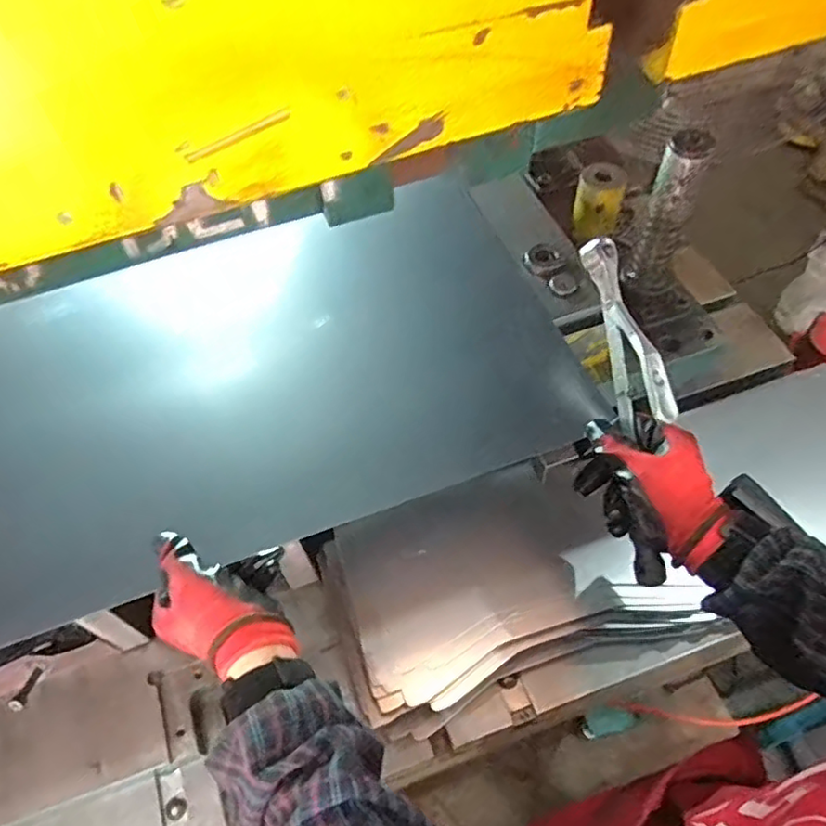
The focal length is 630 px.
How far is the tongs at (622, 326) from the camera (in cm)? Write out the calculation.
Edges: (603, 237), (659, 422)
Physical size ~ 15.3 cm
Size in the image = sqrt((659 - 603)**2 + (422 - 237)**2) = 193 px
Distance = focal length * physical size / size in the image = 630 * 15.3 / 193 = 49.9 cm
